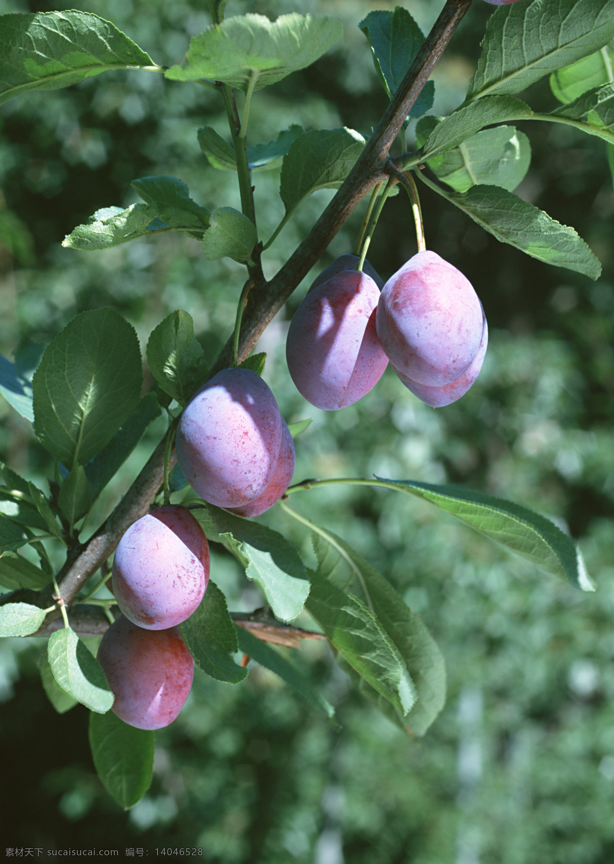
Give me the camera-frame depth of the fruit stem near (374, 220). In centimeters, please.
Close to 28.4 centimetres.

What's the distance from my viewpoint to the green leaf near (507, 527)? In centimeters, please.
30.3 centimetres, roughly.

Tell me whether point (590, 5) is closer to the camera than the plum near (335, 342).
Yep.

